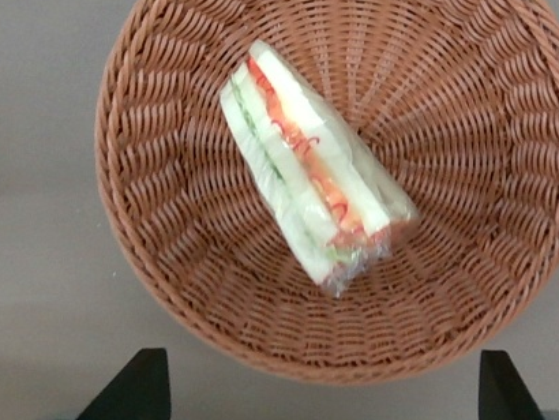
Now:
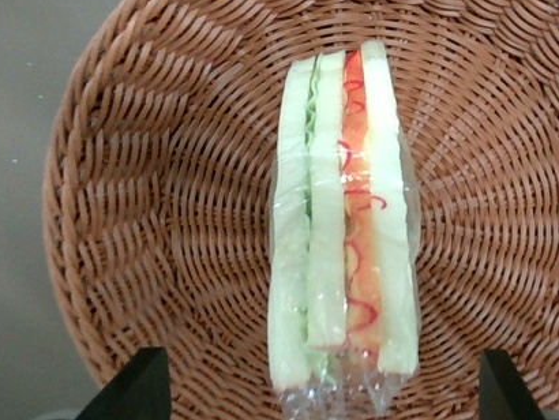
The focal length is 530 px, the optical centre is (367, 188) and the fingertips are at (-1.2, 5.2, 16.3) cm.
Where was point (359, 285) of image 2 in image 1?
[329, 196]
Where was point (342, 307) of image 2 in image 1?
[325, 214]
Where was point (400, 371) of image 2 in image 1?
[379, 228]
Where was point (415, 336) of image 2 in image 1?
[377, 203]
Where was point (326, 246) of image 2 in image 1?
[298, 187]
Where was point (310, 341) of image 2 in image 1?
[318, 246]
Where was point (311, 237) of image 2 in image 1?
[287, 189]
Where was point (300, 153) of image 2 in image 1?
[255, 145]
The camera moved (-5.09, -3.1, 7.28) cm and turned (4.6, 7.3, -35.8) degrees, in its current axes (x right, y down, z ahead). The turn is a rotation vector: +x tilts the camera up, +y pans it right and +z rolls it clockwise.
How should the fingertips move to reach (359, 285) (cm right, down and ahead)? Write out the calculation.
Same point in image 1: (329, 196)
Lens distortion: small
Without the rotation = (329, 196) rotated by (-4.6, -7.3, 35.8) degrees = (254, 192)
Disparity in x = 254 - 359 = -105 px
Pixels from centre = 254 - 367 = -113 px
Depth = (focal length * move right - pixels from centre * move ahead) / disparity = (530 * (-5.09) - (-113) * 7.28) / (-105) = (-2697.7 - (-822.64)) / (-105) = -1875.06 / (-105) = 17.9 cm
Right of the camera = (x - centre x) * depth / focal length = (359 - 367) * 17.9 / 530 = -0.3 cm
Down from the camera = (y - centre y) * depth / focal length = (285 - 188) * 17.9 / 530 = 3.3 cm
Offset = (right, down, depth) - fingertips = (-0.3, 3.3, 17.9) - (-1.2, 5.2, 16.3) = (0.9, -1.9, 1.6) cm
Would the fingertips close on that exact spot? no
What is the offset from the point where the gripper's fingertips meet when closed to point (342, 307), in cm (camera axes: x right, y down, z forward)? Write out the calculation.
Same point in image 1: (325, 214)
Lens distortion: small
Without the rotation = (325, 214) rotated by (-4.6, -7.3, 35.8) degrees = (239, 204)
Disparity in x = 239 - 342 = -103 px
Pixels from centre = 239 - 367 = -128 px
Depth = (focal length * move right - pixels from centre * move ahead) / disparity = (530 * (-5.09) - (-128) * 7.28) / (-103) = (-2697.7 - (-931.84)) / (-103) = -1765.86 / (-103) = 17.1 cm
Right of the camera = (x - centre x) * depth / focal length = (342 - 367) * 17.1 / 530 = -0.8 cm
Down from the camera = (y - centre y) * depth / focal length = (307 - 188) * 17.1 / 530 = 3.8 cm
Offset = (right, down, depth) - fingertips = (-0.8, 3.8, 17.1) - (-1.2, 5.2, 16.3) = (0.4, -1.4, 0.8) cm
Would the fingertips close on that exact spot? maybe
